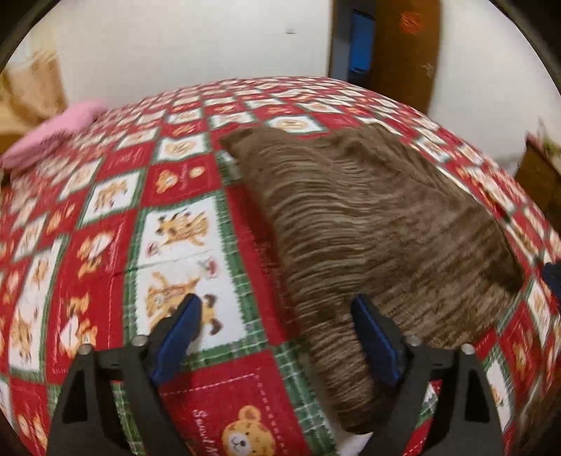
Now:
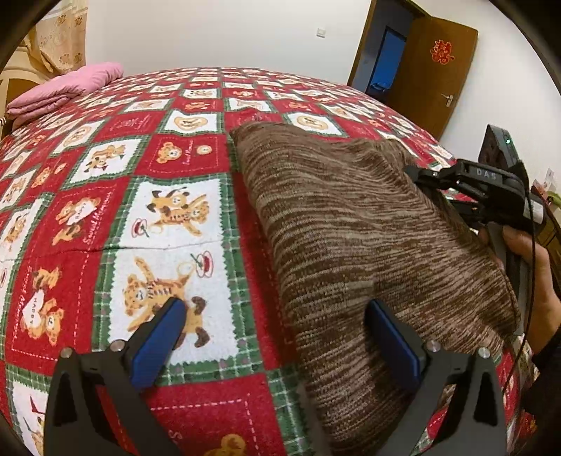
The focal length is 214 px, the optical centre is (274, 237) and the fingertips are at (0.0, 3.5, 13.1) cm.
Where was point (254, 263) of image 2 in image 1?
[252, 260]
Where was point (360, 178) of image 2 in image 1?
[346, 168]
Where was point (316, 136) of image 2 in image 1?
[298, 137]
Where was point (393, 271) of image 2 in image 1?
[381, 249]
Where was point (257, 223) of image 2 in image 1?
[251, 228]
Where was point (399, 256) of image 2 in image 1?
[387, 235]
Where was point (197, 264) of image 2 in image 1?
[204, 268]
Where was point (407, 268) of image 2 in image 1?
[395, 245]
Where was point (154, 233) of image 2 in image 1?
[165, 250]
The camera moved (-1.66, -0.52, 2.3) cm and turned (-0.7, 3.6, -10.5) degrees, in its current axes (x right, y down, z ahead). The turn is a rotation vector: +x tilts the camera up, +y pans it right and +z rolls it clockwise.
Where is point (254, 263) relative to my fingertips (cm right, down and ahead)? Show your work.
Match in image 1: (252, 260)
Lens distortion: small
Without the rotation = (252, 260) rotated by (0.7, -3.6, 10.5) degrees = (235, 252)
Disparity in x = 235 - 254 = -19 px
Pixels from centre = 235 - 274 = -39 px
Depth = (focal length × move right - pixels from centre × move ahead) / disparity = (214 × (-1.66) - (-39) × 2.3) / (-19) = (-355.24 - (-89.7)) / (-19) = -265.54 / (-19) = 14.0 cm
Right of the camera = (x - centre x) × depth / focal length = (254 - 274) × 14.0 / 214 = -1.3 cm
Down from the camera = (y - centre y) × depth / focal length = (263 - 237) × 14.0 / 214 = 1.7 cm
Offset = (right, down, depth) - fingertips = (-1.3, 1.7, 14.0) - (0.0, 3.5, 13.1) = (-1.3, -1.8, 0.9) cm
If I closed now, would that point be between the fingertips? maybe
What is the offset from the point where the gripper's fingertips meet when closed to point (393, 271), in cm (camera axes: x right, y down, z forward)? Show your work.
Match in image 1: (381, 249)
Lens distortion: too large to triangulate
Depth ≈ 11.6 cm
Right of the camera ≈ 7.3 cm
Down from the camera ≈ 2.1 cm
Offset = (right, down, depth) - fingertips = (7.3, 2.1, 11.6) - (0.0, 3.5, 13.1) = (7.3, -1.4, -1.5) cm
If I closed now, would that point be between the fingertips? no
